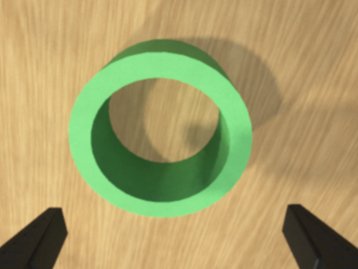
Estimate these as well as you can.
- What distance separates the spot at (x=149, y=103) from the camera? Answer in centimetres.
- Around 19.7 cm.
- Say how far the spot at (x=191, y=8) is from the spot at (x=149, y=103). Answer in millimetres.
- About 64 mm, straight-line.
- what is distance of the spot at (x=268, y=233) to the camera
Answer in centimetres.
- Roughly 24.7 cm.
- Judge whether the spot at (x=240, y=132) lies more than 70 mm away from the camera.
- Yes.
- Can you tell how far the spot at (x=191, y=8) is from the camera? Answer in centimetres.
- I'd estimate 17.3 cm.
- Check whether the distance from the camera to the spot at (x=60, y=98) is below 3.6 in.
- No.
